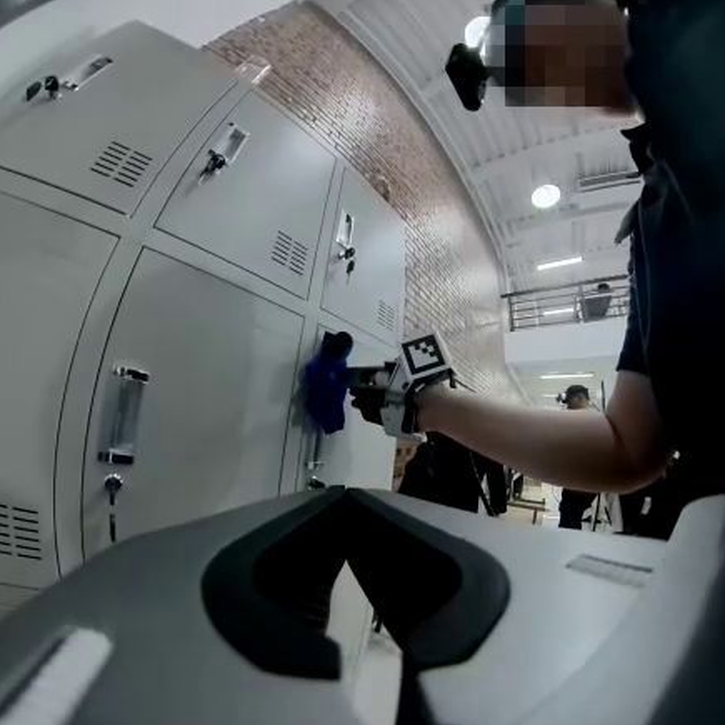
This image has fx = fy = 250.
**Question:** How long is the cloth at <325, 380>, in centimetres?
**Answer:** Based on the photo, the length of the cloth at <325, 380> is estimated at 16.9 cm.

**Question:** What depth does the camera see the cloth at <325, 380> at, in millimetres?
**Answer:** The cloth at <325, 380> lies at roughly 408 mm from the camera.

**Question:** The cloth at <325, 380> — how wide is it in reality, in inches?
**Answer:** To fit around the cloth at <325, 380>, the fingers should spread 3.0 in.

